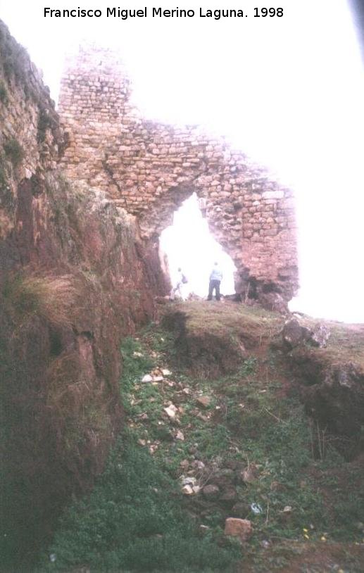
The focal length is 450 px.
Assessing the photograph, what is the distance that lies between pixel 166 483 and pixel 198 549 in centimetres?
101

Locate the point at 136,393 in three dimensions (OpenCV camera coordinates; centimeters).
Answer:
(-65, 152, 636)

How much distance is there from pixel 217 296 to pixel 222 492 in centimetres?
658

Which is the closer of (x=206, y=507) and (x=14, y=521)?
(x=14, y=521)

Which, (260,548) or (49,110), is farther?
(49,110)

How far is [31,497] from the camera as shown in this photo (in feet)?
12.2

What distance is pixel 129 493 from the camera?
176 inches

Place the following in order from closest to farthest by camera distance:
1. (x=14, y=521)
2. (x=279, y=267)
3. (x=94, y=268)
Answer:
1. (x=14, y=521)
2. (x=94, y=268)
3. (x=279, y=267)

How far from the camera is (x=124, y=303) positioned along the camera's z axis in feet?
26.7

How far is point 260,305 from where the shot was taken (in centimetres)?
1040

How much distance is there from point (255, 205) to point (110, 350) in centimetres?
613

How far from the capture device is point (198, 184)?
11.1 metres

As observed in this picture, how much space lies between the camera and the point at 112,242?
8352mm

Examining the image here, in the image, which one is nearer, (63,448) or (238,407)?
(63,448)

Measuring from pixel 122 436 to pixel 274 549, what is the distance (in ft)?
7.03

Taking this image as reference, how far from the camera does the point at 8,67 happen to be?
511 centimetres

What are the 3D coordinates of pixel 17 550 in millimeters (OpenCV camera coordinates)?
(-1278, 2045, 3492)

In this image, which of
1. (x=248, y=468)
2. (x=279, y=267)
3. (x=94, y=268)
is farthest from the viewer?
(x=279, y=267)

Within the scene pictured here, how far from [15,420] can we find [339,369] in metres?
4.00

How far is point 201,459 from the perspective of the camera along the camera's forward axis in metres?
5.26

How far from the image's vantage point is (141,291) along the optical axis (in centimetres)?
897

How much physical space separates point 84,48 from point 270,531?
12.8 metres

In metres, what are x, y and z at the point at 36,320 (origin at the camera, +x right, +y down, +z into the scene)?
(-1.38, 0.33, 4.29)
